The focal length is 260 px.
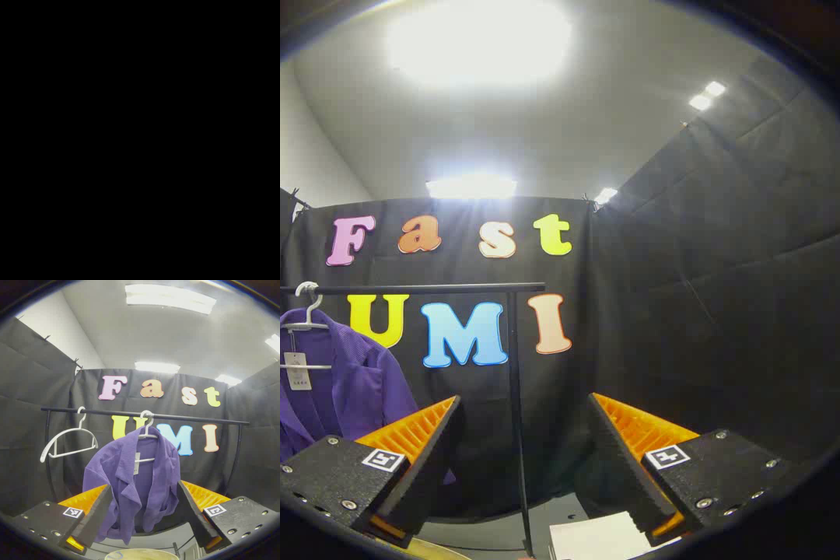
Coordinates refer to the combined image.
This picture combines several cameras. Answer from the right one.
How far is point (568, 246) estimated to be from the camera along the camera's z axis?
1230 mm

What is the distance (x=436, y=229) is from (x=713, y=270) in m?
1.175

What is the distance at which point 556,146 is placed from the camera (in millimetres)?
2261

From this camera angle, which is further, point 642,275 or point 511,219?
point 511,219

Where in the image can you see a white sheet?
[598,538]

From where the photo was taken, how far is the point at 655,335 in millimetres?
798

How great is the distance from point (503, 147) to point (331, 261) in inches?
80.37

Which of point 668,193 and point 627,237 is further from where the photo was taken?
point 627,237

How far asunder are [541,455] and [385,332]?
0.912m

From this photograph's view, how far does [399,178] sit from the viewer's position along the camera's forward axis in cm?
230.1

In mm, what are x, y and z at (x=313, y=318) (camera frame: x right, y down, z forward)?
(-453, 80, 287)

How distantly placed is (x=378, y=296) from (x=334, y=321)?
27.6 centimetres

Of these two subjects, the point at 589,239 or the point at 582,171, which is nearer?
the point at 589,239

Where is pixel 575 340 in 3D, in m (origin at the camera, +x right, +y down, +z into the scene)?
(0.070, 0.298, 1.049)

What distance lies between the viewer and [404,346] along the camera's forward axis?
2.738 feet

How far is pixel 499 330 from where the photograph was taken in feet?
3.200

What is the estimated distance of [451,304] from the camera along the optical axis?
0.964 m

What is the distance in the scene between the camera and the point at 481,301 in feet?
3.303

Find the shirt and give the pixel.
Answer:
(325, 388)
